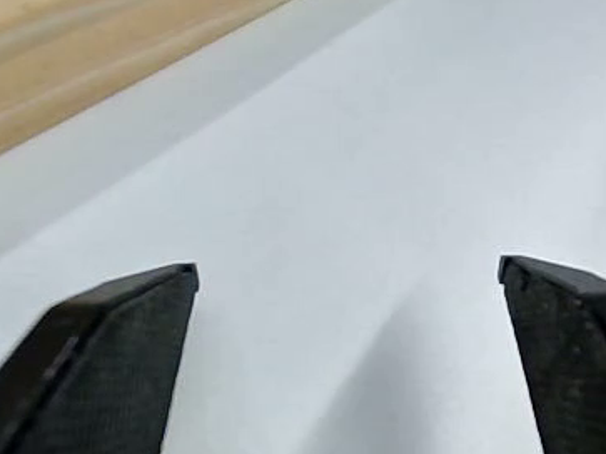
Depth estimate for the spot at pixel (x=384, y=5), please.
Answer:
Along the camera's viewing axis, the spot at pixel (x=384, y=5) is 18.5 cm out.
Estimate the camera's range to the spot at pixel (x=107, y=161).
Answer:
In camera coordinates, the spot at pixel (x=107, y=161) has a depth of 13.1 cm.
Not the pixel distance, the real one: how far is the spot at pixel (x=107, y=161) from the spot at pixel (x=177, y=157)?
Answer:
The spot at pixel (x=107, y=161) and the spot at pixel (x=177, y=157) sit about 1.6 cm from each other.
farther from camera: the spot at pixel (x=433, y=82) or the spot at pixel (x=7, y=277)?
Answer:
Comparing the spot at pixel (x=7, y=277) and the spot at pixel (x=433, y=82), the more distant object is the spot at pixel (x=433, y=82).
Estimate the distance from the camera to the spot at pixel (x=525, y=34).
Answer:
In camera coordinates, the spot at pixel (x=525, y=34) has a depth of 19.0 cm.
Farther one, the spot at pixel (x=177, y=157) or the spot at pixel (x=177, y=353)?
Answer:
Measured from the camera, the farther of the spot at pixel (x=177, y=157) and the spot at pixel (x=177, y=353) is the spot at pixel (x=177, y=157).
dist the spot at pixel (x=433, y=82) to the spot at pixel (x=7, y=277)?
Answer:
The Euclidean distance from the spot at pixel (x=433, y=82) to the spot at pixel (x=7, y=277) measures 13.3 cm.
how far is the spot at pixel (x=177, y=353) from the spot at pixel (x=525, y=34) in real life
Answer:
The spot at pixel (x=525, y=34) and the spot at pixel (x=177, y=353) are 17.6 cm apart.
